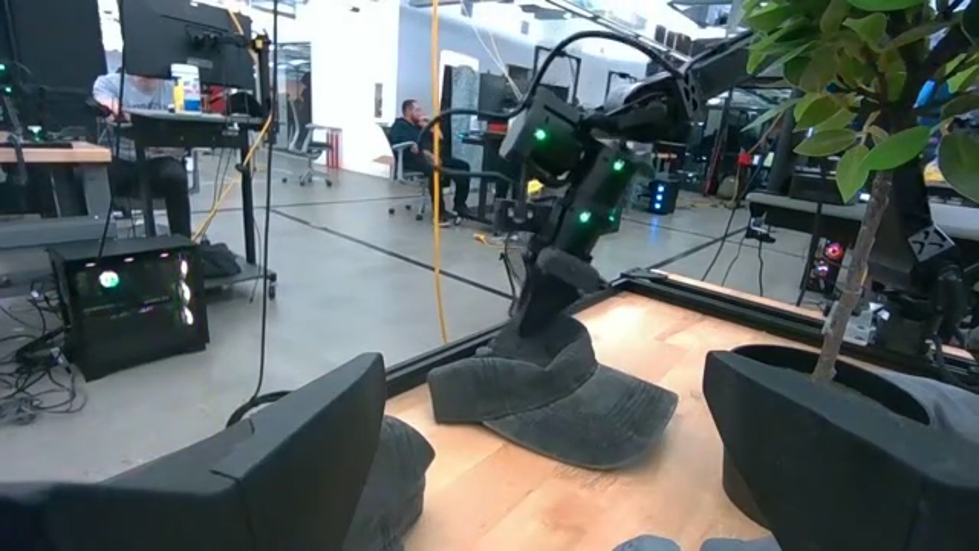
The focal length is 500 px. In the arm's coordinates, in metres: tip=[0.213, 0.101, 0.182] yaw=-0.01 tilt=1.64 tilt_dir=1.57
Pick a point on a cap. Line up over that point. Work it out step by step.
Cap: pixel (559, 401)
Where the gripper would land: below the picture
Offset right in the picture ≈ 0.058 m
Offset up in the picture ≈ 0.257 m
Picture right, in the arm's axes = (cos(yaw), sin(yaw)) = (cos(-0.01), sin(-0.01)) = (1.000, -0.010)
Picture up, in the arm's axes = (-sin(yaw), cos(yaw)) = (0.010, 1.000)
Move = offset right × picture right + offset up × picture up = 0.058 × (1.000, -0.010) + 0.257 × (0.010, 1.000) = (0.061, 0.256) m
Target = tip + move = (0.213, 0.101) + (0.061, 0.256) = (0.274, 0.357) m
Length of the move = √(0.061² + 0.256²) = 0.263 m
Lined up to begin with (within 0.02 m)? 0.263 ≥ 0.02, so no
